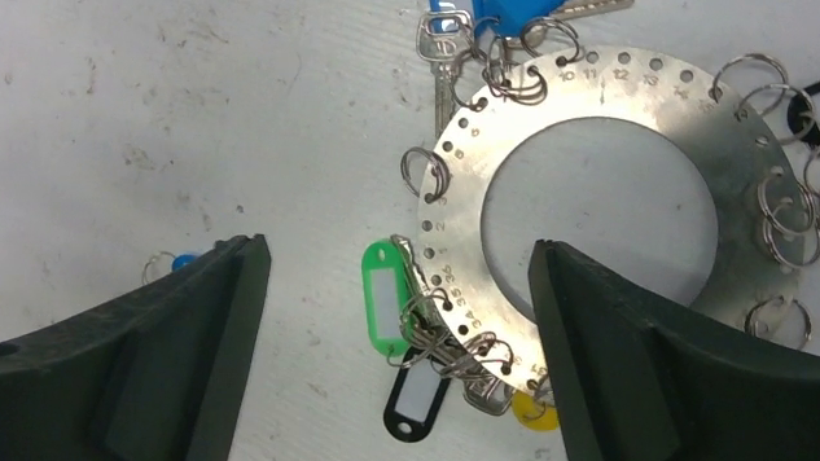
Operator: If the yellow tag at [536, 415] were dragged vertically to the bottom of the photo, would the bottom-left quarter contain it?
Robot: no
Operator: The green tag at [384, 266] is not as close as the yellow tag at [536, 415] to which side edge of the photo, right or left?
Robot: right
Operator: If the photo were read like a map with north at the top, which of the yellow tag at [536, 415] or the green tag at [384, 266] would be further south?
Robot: the yellow tag
